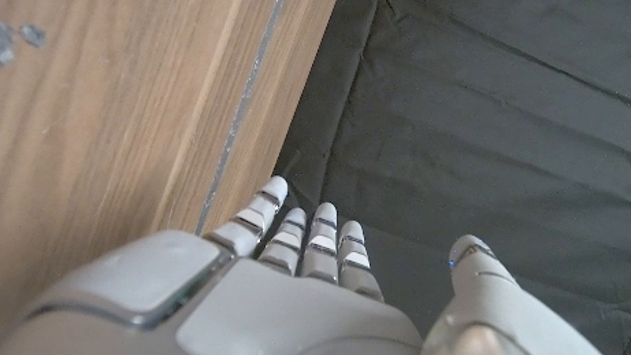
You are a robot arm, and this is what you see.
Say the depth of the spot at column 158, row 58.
It's roughly 18.4 centimeters from the lens.
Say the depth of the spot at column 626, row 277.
It's roughly 56.7 centimeters from the lens.
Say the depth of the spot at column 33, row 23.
It's roughly 11.9 centimeters from the lens.
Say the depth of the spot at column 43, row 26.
It's roughly 12.2 centimeters from the lens.
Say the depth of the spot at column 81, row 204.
It's roughly 16.5 centimeters from the lens.
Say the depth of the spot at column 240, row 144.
It's roughly 35.9 centimeters from the lens.
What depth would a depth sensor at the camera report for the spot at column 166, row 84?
Maybe 19.7 centimeters.
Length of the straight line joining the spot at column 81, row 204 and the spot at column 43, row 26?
Roughly 7.8 centimeters.
